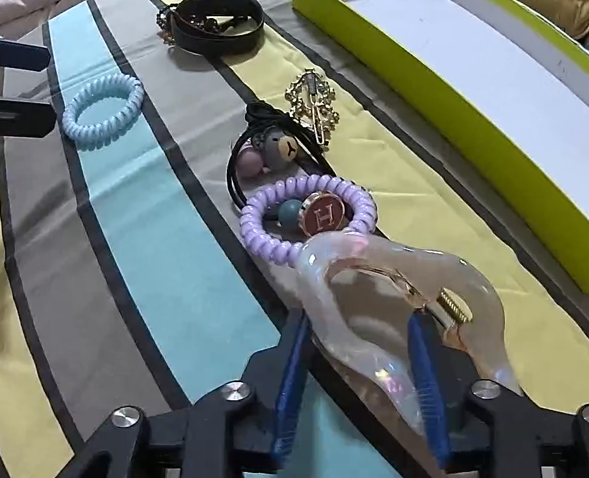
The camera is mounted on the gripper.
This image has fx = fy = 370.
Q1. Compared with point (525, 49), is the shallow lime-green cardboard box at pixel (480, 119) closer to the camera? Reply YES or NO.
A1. YES

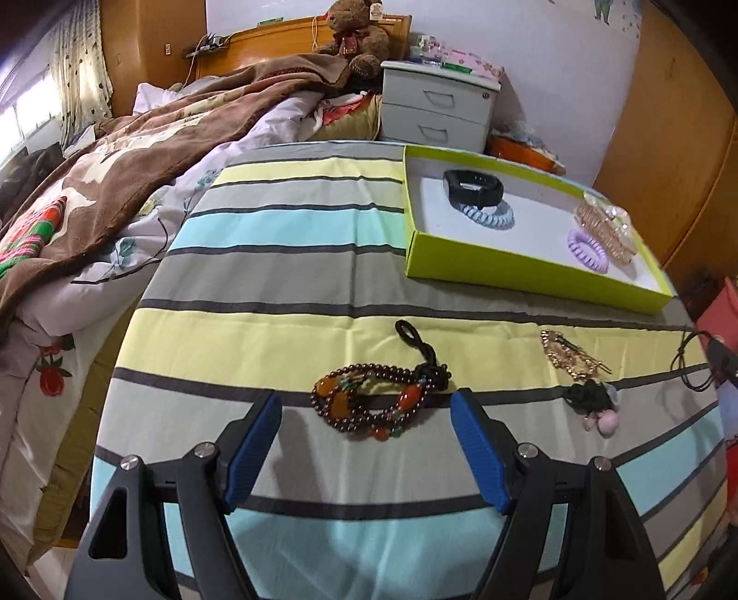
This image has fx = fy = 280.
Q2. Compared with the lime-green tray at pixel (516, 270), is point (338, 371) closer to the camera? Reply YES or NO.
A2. YES

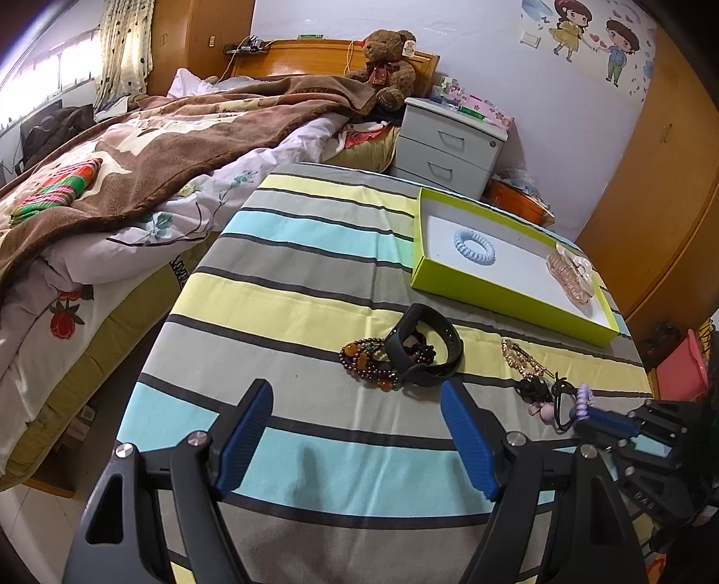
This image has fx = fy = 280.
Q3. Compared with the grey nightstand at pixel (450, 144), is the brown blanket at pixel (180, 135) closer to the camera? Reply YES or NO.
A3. YES

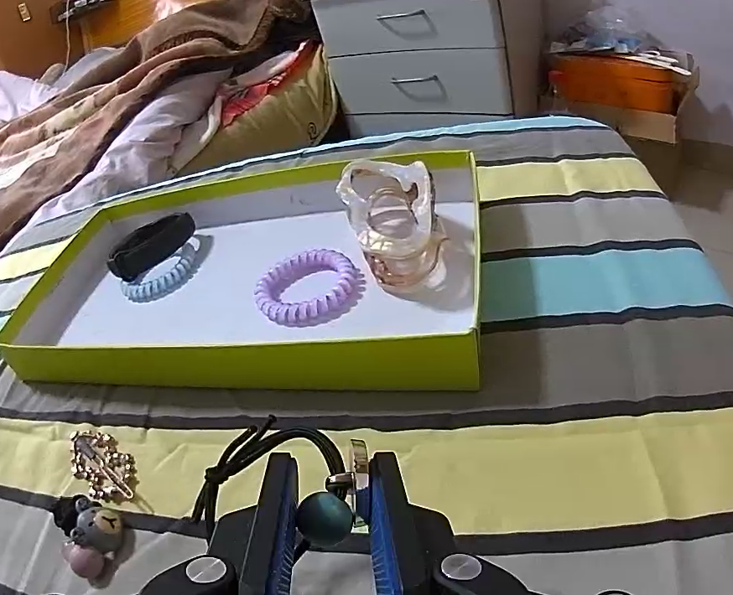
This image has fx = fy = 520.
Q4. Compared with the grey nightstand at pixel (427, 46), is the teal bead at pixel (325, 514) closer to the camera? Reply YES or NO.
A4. YES

